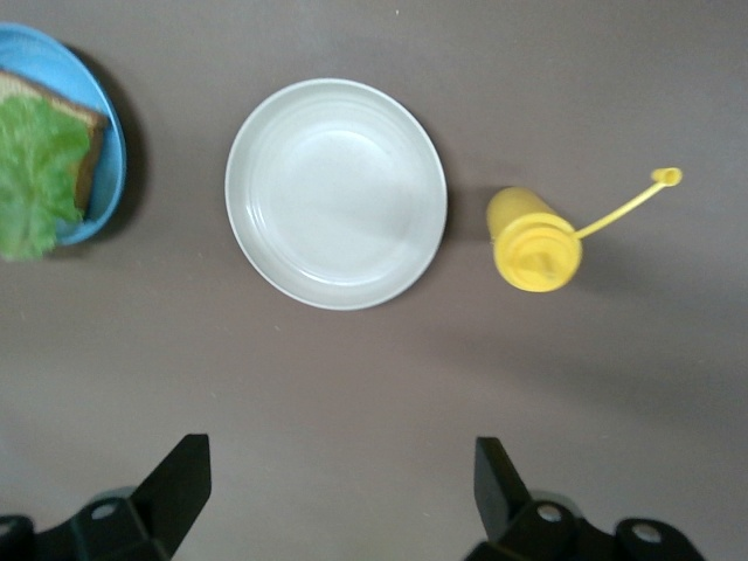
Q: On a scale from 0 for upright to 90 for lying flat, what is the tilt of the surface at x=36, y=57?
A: around 77°
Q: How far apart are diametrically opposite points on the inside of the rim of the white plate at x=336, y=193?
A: around 190mm
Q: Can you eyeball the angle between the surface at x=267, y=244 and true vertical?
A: around 71°
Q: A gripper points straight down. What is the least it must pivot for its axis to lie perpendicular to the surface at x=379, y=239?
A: around 3°
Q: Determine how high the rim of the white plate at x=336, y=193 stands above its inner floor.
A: around 17mm
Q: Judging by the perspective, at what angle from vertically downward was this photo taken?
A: around 22°
